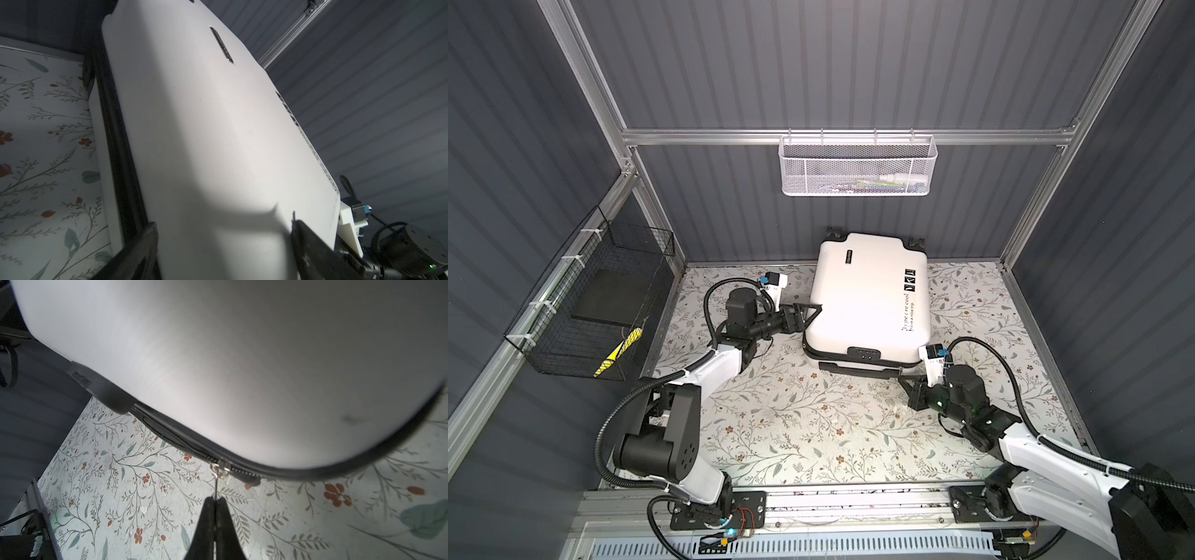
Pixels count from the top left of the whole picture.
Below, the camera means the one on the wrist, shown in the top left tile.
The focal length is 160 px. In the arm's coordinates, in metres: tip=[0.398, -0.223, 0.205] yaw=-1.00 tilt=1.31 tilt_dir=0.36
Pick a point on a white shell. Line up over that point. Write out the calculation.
White shell: pixel (206, 145)
Where the gripper would land: (223, 231)
Gap right in the picture ≈ -0.030 m
Gap up in the picture ≈ 0.033 m
Picture right, in the arm's axes = (cos(yaw), sin(yaw)) = (cos(-1.00), sin(-1.00)) = (0.540, -0.841)
Picture up, in the arm's axes = (-sin(yaw), cos(yaw)) = (0.841, 0.540)
Move = gap right * picture right + gap up * picture up = -0.030 * (0.540, -0.841) + 0.033 * (0.841, 0.540) = (0.012, 0.043) m
New position = tip + move = (0.398, -0.223) + (0.012, 0.043) = (0.410, -0.180) m
Distance to move = sqrt(0.012^2 + 0.043^2) = 0.045 m
Already lined up (within 0.02 m)? 0.045 >= 0.02, so no
